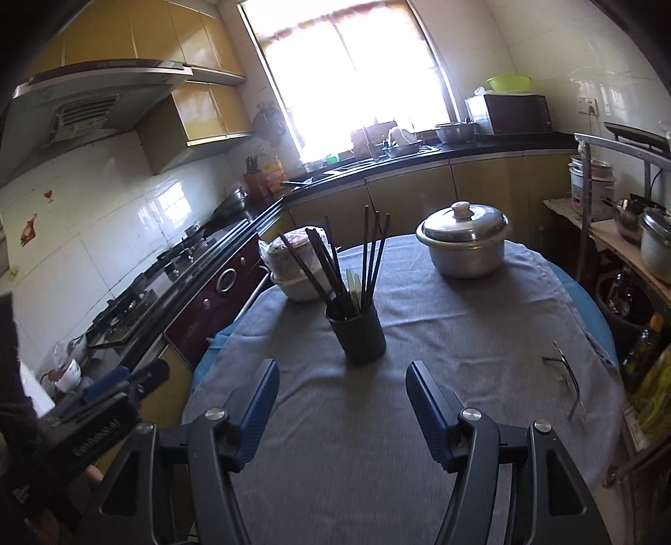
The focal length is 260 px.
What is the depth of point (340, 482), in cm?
26.9
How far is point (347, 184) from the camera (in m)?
1.181
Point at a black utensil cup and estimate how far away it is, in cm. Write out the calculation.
Pixel: (360, 336)
Opposite edges: (337, 337), (380, 322)
Apparent size = √((380 - 337)² + (337 - 322)²) = 46 px
Physical size ≈ 7.2 cm
Depth = focal length · physical size / apparent size = 260 · 7.2 / 46 = 40.7 cm
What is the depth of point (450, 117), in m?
1.368
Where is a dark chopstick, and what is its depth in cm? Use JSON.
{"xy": [301, 263], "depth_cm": 40.6}
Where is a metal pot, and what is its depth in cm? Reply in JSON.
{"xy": [451, 133], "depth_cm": 121.7}
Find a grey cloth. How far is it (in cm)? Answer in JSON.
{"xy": [343, 468], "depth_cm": 28.6}
